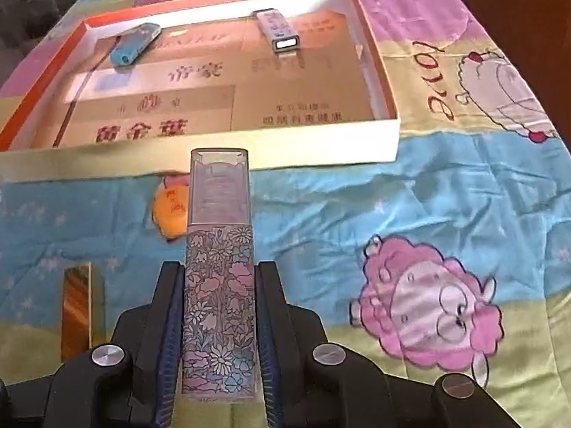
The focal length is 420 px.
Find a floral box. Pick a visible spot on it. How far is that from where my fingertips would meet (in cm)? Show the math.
Where the fingertips would meet: pixel (226, 281), depth ≈ 12.9 cm
Floral box: pixel (218, 305), depth ≈ 10.9 cm
Forward = object depth - fingertip depth = 10.9 - 12.9 = -2.0 cm
Right of the fingertips ≈ -0.2 cm
Down from the fingertips ≈ 0.1 cm
Total distance = √(forward² + right² + down²) = √((-2.0)² + (-0.2)² + 0.1²) = 2.0 cm
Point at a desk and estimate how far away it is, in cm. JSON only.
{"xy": [469, 176], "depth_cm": 22.9}
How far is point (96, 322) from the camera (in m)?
0.205
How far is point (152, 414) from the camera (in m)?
0.067
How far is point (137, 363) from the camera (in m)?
0.078
